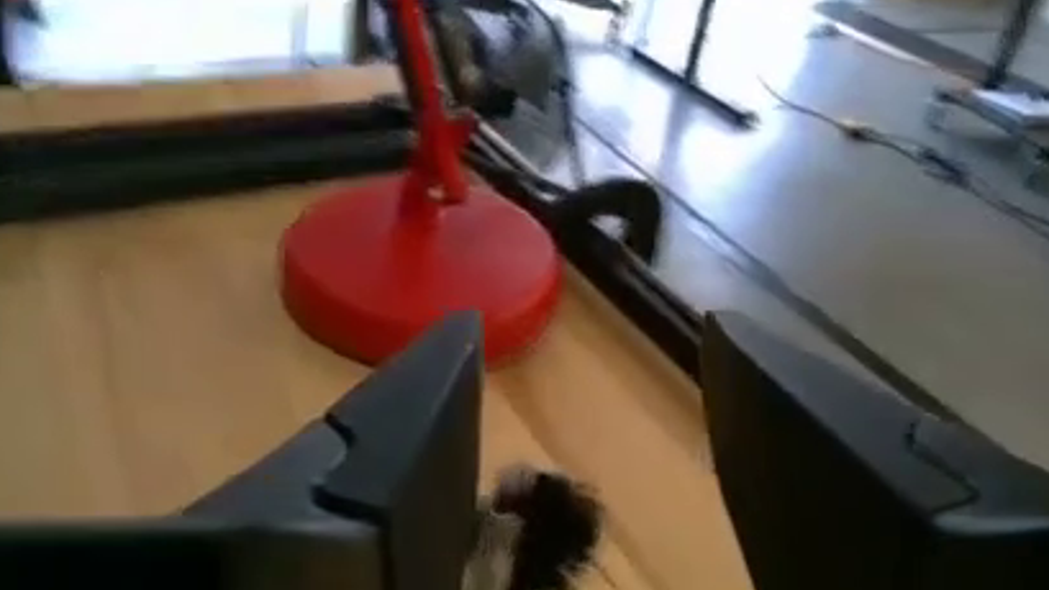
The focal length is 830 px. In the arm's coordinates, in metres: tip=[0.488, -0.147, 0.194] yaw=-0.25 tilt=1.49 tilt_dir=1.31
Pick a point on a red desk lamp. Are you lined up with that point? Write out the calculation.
Red desk lamp: pixel (411, 250)
Where the gripper would land, going straight down: below the picture
Error right in the picture ≈ -0.055 m
Error up in the picture ≈ 0.289 m
Picture right, in the arm's axes = (cos(yaw), sin(yaw)) = (cos(-0.25), sin(-0.25)) = (0.969, -0.247)
Picture up, in the arm's axes = (-sin(yaw), cos(yaw)) = (0.247, 0.969)
Move = error right × picture right + error up × picture up = -0.055 × (0.969, -0.247) + 0.289 × (0.247, 0.969) = (0.018, 0.294) m
Goal = tip + move = (0.488, -0.147) + (0.018, 0.294) = (0.506, 0.147) m
Distance to move = √(0.018² + 0.294²) = 0.295 m
Lined up (within 0.02 m)? 0.295 ≥ 0.02, so no
